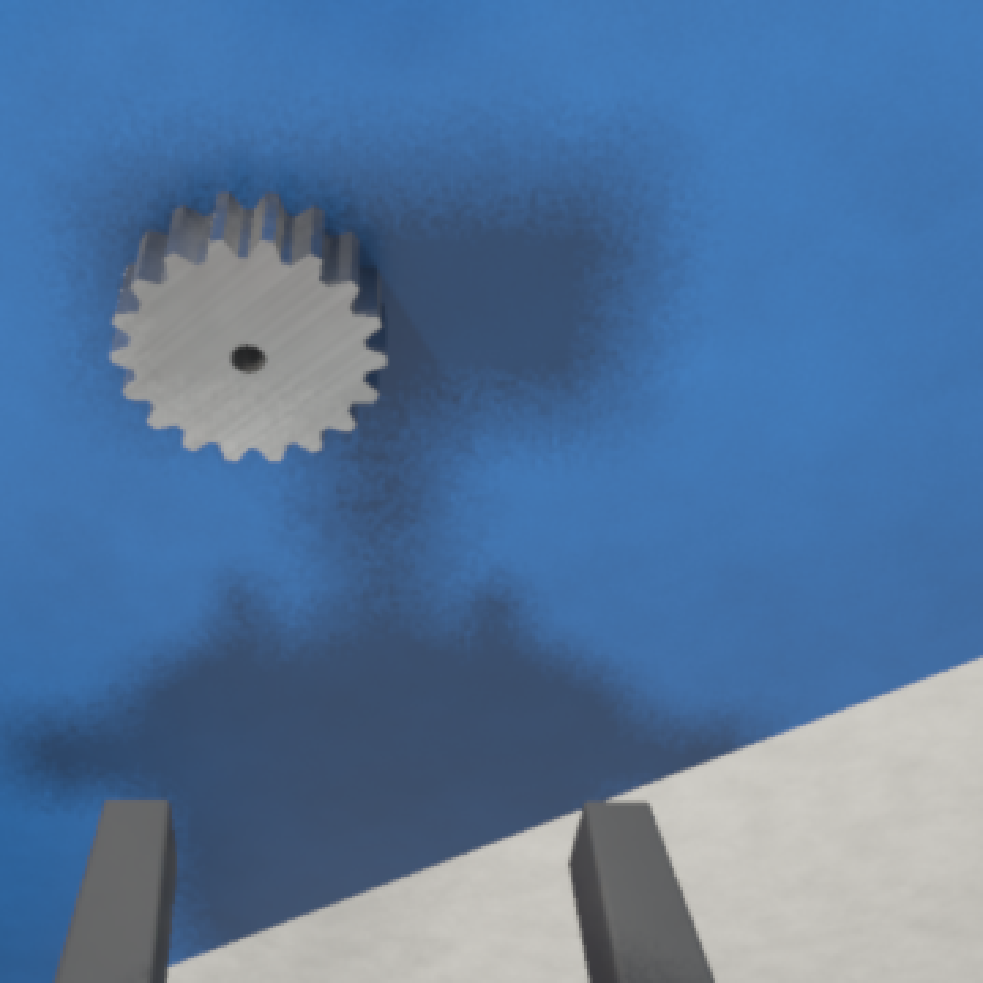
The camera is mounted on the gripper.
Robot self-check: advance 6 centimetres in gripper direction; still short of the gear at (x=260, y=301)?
yes
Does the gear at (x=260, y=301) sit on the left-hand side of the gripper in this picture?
yes
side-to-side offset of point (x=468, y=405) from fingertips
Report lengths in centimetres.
2.2 centimetres to the right
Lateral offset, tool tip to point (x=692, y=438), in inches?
2.4 inches to the right
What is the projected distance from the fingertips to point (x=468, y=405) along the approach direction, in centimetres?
10.8 centimetres
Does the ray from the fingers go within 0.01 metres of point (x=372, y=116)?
no
